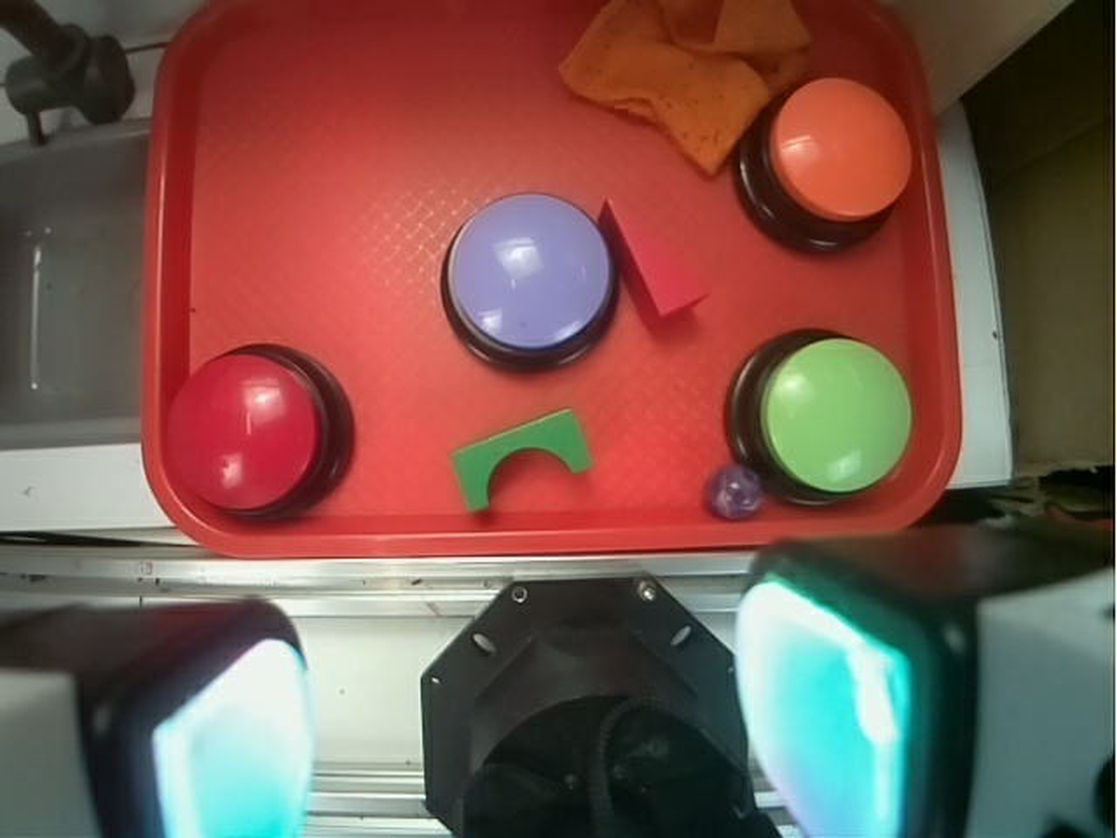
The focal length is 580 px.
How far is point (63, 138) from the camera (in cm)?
29.0
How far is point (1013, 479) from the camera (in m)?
0.323
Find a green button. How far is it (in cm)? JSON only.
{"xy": [835, 405], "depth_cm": 25.8}
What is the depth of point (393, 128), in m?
0.295
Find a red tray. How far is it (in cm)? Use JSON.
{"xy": [332, 135], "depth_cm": 29.3}
